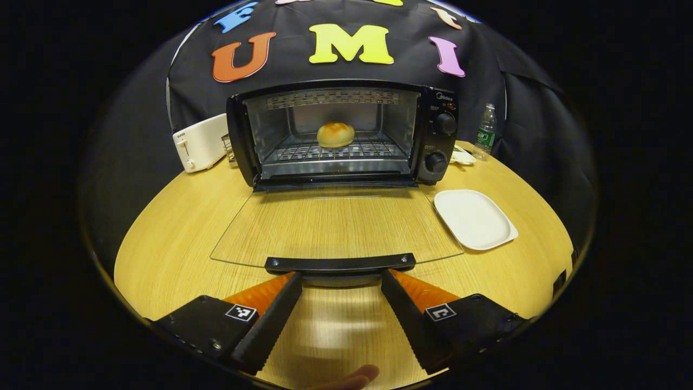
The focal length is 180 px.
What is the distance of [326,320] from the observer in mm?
120

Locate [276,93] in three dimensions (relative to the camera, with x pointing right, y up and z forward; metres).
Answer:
(-0.088, 0.157, 0.175)

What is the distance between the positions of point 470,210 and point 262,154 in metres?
0.370

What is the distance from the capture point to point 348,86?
17.4 centimetres

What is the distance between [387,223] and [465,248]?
0.114 metres

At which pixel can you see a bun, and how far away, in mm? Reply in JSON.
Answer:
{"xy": [335, 134], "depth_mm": 281}

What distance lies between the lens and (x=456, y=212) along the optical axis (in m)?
0.224

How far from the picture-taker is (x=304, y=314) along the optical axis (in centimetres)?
12.5

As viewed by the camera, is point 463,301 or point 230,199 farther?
point 230,199

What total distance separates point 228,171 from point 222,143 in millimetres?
174

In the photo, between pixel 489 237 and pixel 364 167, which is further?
pixel 364 167

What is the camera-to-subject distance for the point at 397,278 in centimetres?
12.0

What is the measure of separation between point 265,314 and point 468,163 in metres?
0.494

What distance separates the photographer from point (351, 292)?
14.6cm

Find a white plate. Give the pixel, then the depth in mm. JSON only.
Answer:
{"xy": [476, 217], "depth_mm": 210}

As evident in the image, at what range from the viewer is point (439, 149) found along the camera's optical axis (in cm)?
22.5

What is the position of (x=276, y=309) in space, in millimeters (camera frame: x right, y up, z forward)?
(-42, -77, 80)

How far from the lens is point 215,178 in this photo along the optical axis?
13.82 inches

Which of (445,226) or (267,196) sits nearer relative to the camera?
(445,226)

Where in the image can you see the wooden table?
[178,238]
